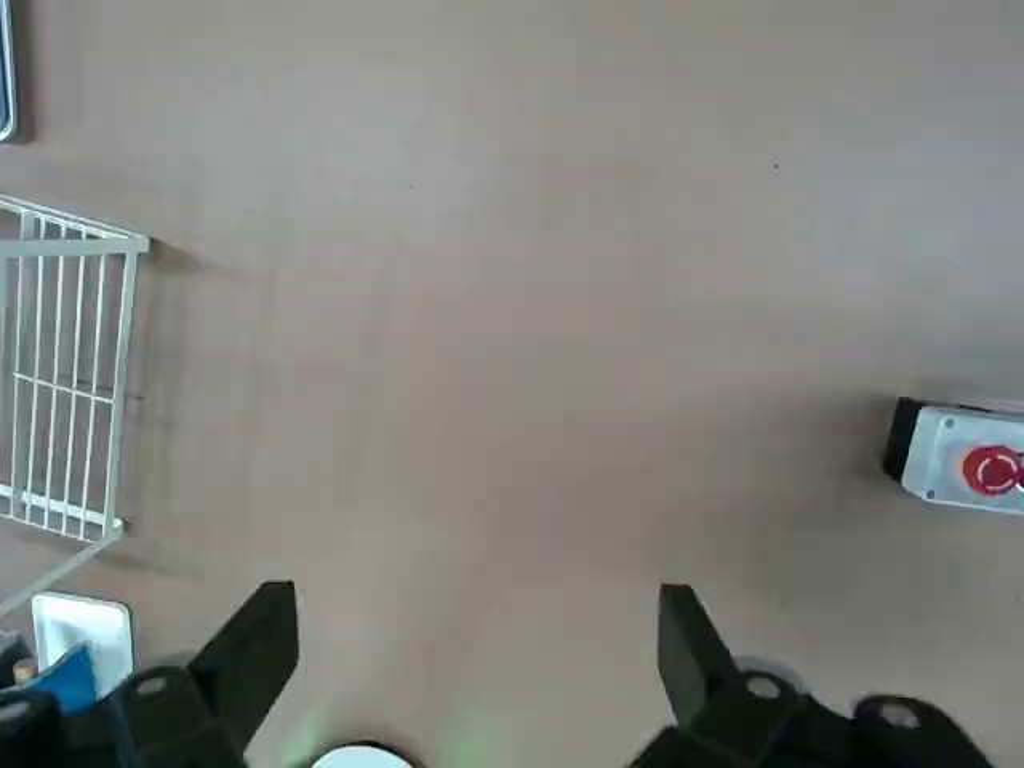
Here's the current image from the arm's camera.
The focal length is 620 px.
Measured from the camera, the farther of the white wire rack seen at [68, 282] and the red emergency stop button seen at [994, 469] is the white wire rack.
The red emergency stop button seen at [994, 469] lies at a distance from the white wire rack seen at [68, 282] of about 79.7 centimeters.
